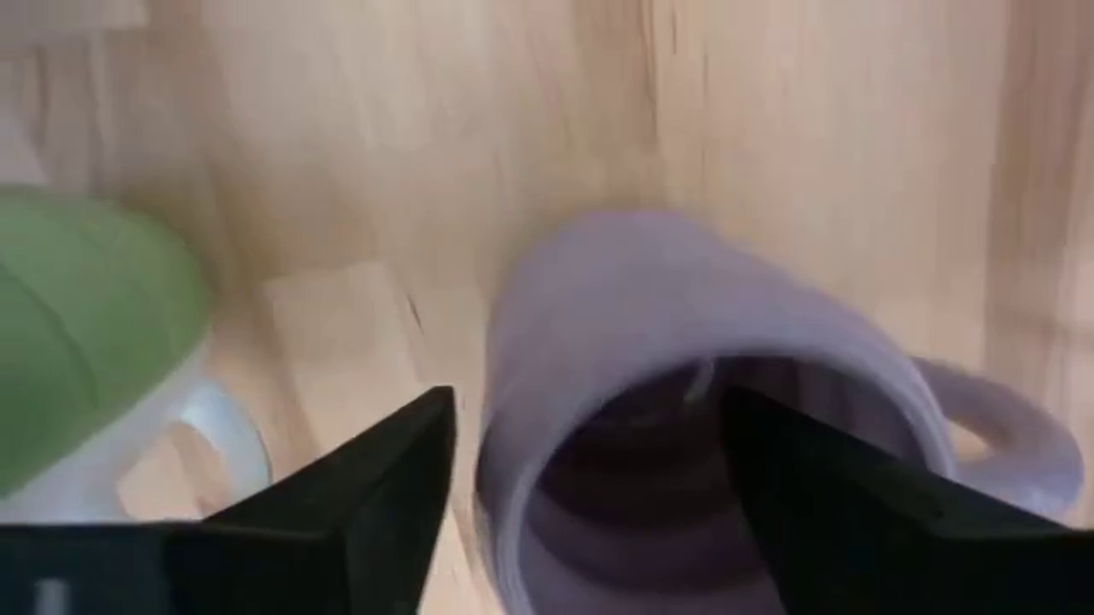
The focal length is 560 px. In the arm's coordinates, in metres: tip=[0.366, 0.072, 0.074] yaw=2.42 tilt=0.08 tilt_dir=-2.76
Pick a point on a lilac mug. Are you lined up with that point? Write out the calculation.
Lilac mug: pixel (646, 316)
Spot straight below the gripper: (568, 300)
Offset right in the image ≈ 0.004 m
Offset up in the image ≈ 0.025 m (measured parallel to the ground, though from here the point appears below the landing spot)
Image right, in the arm's axes = (cos(yaw), sin(yaw)) = (cos(2.42), sin(2.42)) = (-0.751, 0.661)
Image up, in the arm's axes = (-sin(yaw), cos(yaw)) = (-0.661, -0.751)
Move = offset right * image right + offset up * image up = 0.004 * (-0.751, 0.661) + 0.025 * (-0.661, -0.751) = (-0.020, -0.016) m
Target = tip + move = (0.366, 0.072) + (-0.020, -0.016) = (0.346, 0.056) m
Distance to move = sqrt((-0.020)^2 + (-0.016)^2) = 0.026 m
Lined up (within 0.02 m)? 0.026 >= 0.02, so no
